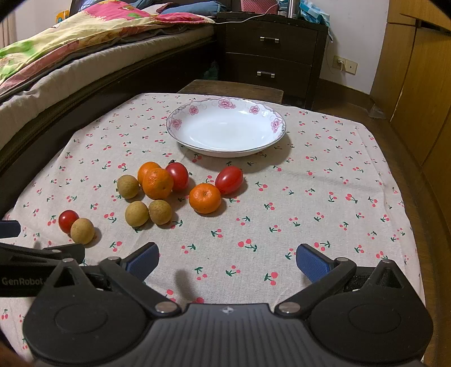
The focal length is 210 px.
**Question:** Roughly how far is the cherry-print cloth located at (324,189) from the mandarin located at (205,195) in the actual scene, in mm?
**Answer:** Straight line: 159 millimeters.

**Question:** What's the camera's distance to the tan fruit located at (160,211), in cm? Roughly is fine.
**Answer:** I'd say 21 centimeters.

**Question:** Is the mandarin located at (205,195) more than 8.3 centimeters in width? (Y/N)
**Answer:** N

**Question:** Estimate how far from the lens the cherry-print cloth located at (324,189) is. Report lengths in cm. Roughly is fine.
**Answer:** 26 centimeters, roughly.

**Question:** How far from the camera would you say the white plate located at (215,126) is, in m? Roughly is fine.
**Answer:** 0.35 meters from the camera.

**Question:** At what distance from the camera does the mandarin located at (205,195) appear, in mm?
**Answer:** It's roughly 221 millimeters from the lens.

